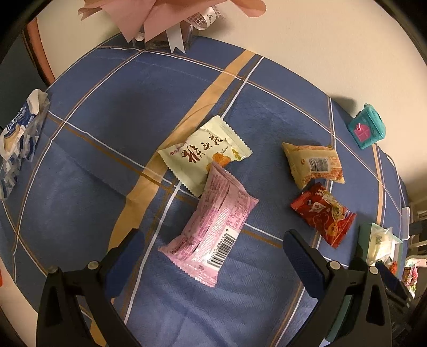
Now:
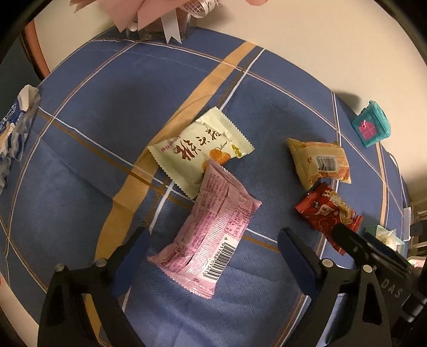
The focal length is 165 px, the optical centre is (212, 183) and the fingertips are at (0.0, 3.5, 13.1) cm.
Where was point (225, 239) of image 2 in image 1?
[226, 230]
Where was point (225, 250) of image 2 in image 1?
[226, 240]
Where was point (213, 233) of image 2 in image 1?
[216, 224]
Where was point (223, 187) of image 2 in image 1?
[224, 185]
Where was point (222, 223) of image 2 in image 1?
[224, 216]
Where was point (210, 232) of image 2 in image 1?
[213, 223]
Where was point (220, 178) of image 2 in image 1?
[221, 178]
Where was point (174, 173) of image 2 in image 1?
[182, 174]
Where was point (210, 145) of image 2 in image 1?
[213, 149]
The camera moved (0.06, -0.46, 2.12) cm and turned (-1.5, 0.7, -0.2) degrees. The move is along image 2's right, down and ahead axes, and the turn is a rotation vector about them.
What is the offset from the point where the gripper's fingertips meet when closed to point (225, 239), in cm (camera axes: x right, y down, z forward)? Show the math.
Match in image 1: (226, 230)
Lens distortion: small
Without the rotation = (226, 230) rotated by (1.5, -0.7, 0.2) degrees = (224, 225)
Parallax in y = 225 − 239 = -14 px
Pixels from centre = 225 − 183 = 42 px
Depth = (focal length × move down − pixels from centre × move ahead) / parallax = (165 × (-0.46) − 42 × 2.12) / (-14) = (-75.9 − 89.04) / (-14) = -164.94 / (-14) = 11.8 cm
Right of the camera ≈ 0.9 cm
Down from the camera ≈ 4.2 cm
Offset = (right, down, depth) − fingertips = (0.9, 4.2, 11.8) − (0.0, 3.5, 13.1) = (0.9, 0.7, -1.3) cm
Would closing now pinch that exact spot? yes
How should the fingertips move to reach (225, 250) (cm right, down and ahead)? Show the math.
Match in image 1: (226, 240)
Lens distortion: small
Without the rotation = (226, 240) rotated by (1.5, -0.7, 0.2) degrees = (224, 235)
Parallax in y = 235 − 250 = -15 px
Pixels from centre = 235 − 183 = 52 px
Depth = (focal length × move down − pixels from centre × move ahead) / parallax = (165 × (-0.46) − 52 × 2.12) / (-15) = (-75.9 − 110.24) / (-15) = -186.14 / (-15) = 12.4 cm
Right of the camera ≈ 1.0 cm
Down from the camera ≈ 5.4 cm
Offset = (right, down, depth) − fingertips = (1.0, 5.4, 12.4) − (0.0, 3.5, 13.1) = (1.0, 1.9, -0.7) cm
Would closing now pinch that exact spot? maybe
